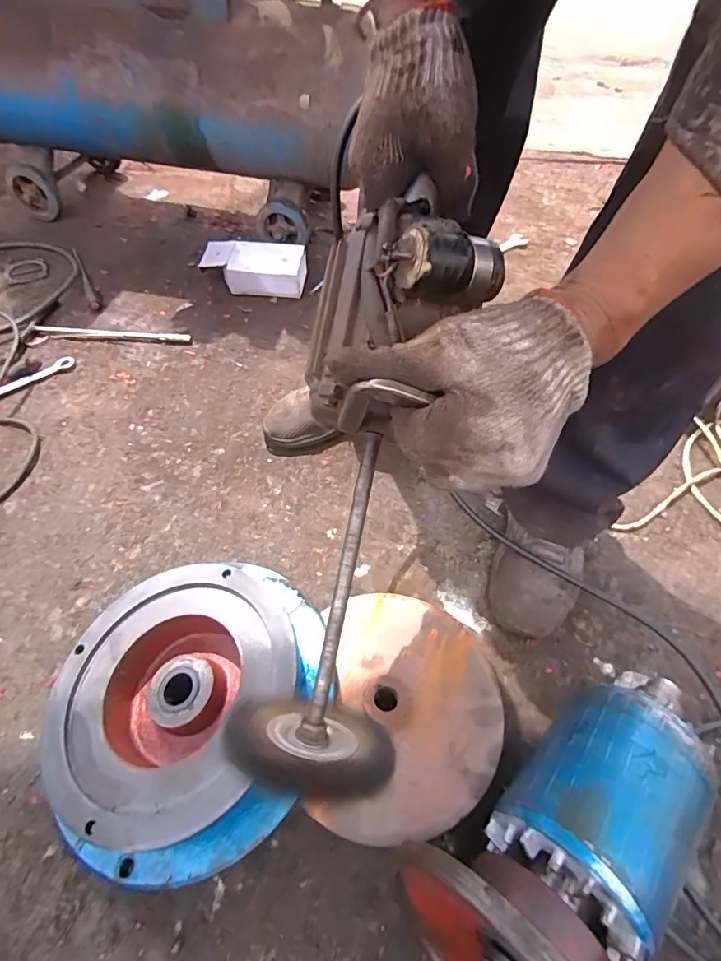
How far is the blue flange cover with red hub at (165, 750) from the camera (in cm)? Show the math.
Endpoints: (184, 565), (184, 886)
True size ≈ 32.7 cm
Size in the image = 886 - 565 = 321 px
Focal length ≈ 490 px
Distance from the camera = focal length × true size / size in the image = 490 × 32.7 / 321 = 49.9 cm
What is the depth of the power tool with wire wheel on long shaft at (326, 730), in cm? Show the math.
Endpoints: (427, 178), (289, 793)
True size ≈ 41.0 cm
Size in the image = √((427 - 289)² + (793 - 178)²) = 630 px
Distance from the camera = focal length × true size / size in the image = 490 × 41.0 / 630 = 31.9 cm
